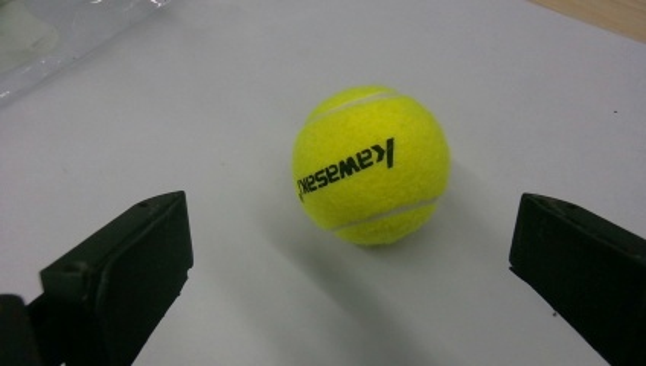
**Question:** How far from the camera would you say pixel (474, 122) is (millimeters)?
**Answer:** 192 millimeters

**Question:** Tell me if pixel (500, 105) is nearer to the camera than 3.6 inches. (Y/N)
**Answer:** N

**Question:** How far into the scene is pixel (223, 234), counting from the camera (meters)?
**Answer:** 0.17 meters

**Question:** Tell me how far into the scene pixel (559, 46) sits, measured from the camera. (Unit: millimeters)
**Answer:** 218 millimeters

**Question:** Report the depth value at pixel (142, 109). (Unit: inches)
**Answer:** 8 inches

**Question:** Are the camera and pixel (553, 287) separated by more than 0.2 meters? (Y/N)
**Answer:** N

